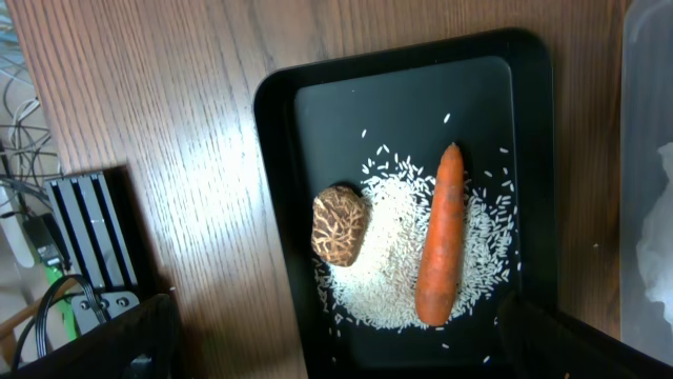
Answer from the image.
the depth at the spot at (232, 350), in centimeters?
33.1 cm

How far is the spot at (654, 184) from where the picture was taken, in centimeters?
23.4 cm

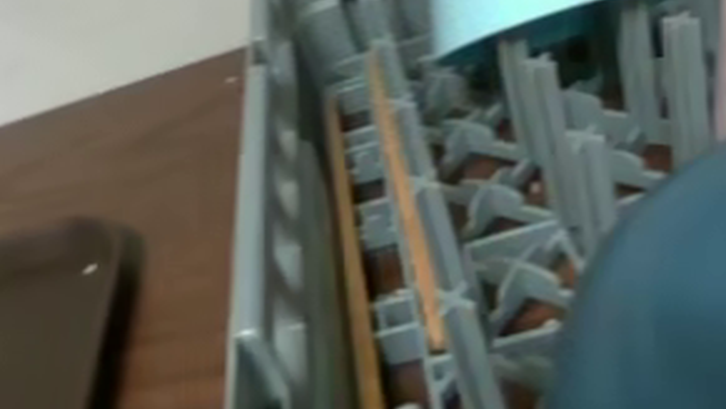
the depth at the spot at (430, 325), in centimeters?
30.8 cm

How far is the spot at (260, 140) from where the picture was taken, in centimeters?
29.3 cm

